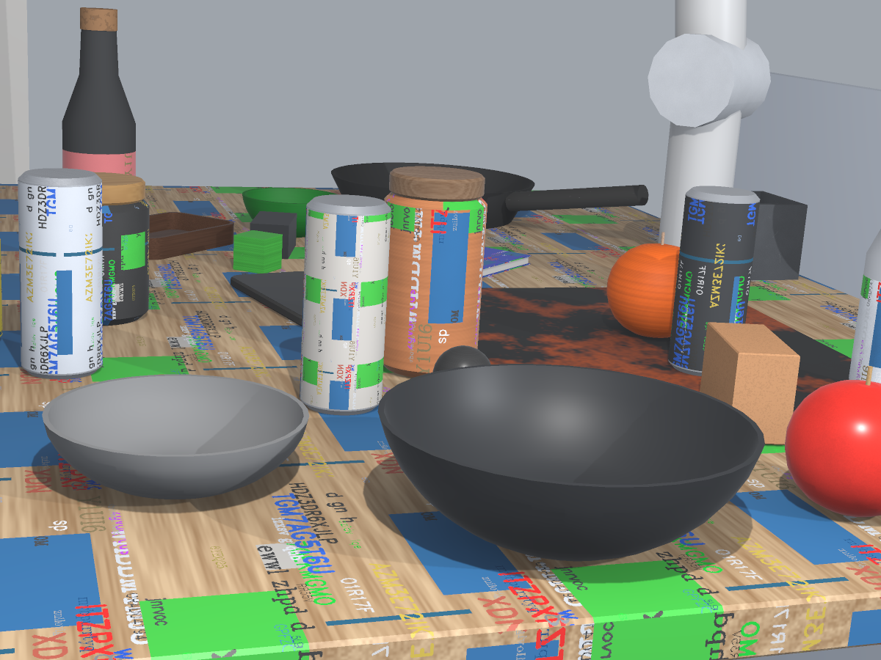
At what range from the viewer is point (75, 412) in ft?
2.475

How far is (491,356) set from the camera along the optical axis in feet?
3.332

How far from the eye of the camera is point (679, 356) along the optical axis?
1.000m

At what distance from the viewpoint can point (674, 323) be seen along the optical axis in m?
1.005

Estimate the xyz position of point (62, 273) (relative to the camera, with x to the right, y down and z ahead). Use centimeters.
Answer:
(-24.4, -3.7, 88.1)

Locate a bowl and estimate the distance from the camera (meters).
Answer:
(568, 446), 0.771 meters

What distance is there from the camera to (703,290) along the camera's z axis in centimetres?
97.9

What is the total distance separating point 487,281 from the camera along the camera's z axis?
1277 mm

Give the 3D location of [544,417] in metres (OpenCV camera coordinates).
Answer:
(0.059, 0.050, 0.779)

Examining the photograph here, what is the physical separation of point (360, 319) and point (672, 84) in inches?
18.21

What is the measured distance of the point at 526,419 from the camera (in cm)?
77.7

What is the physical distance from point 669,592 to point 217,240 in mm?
813

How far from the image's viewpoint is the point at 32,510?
68.9 centimetres

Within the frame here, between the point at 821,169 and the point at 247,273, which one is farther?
the point at 821,169

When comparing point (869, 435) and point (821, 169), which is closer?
point (869, 435)

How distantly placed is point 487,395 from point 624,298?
1.073 feet

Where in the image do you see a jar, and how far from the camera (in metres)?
(433, 265), 0.924 metres

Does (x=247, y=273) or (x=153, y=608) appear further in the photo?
(x=247, y=273)

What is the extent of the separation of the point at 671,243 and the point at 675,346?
0.774 feet
